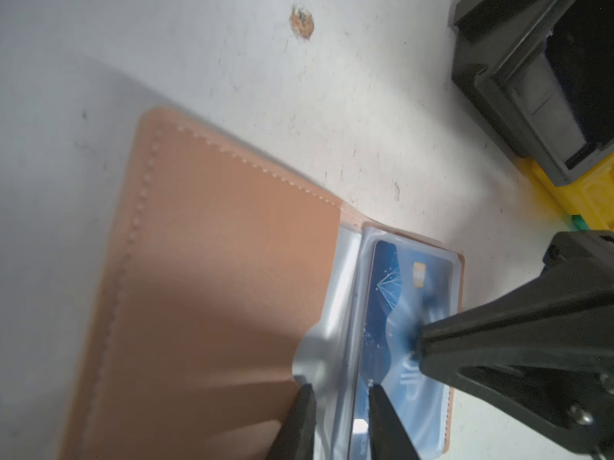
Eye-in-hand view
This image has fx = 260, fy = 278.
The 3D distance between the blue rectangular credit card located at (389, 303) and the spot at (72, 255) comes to 11.3cm.
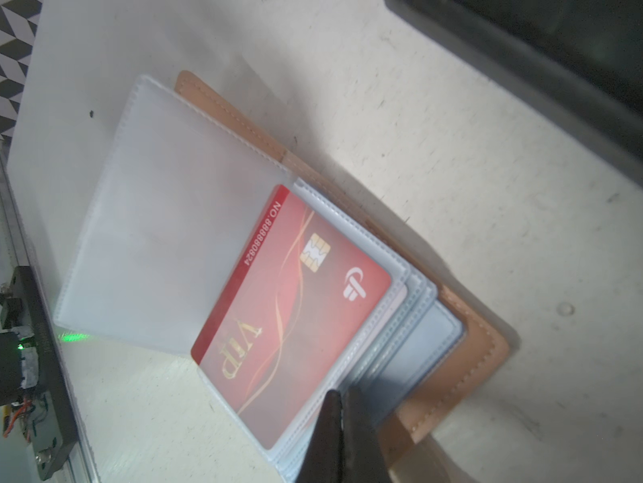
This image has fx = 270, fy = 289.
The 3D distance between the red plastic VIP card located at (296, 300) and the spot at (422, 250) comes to 4.7cm.
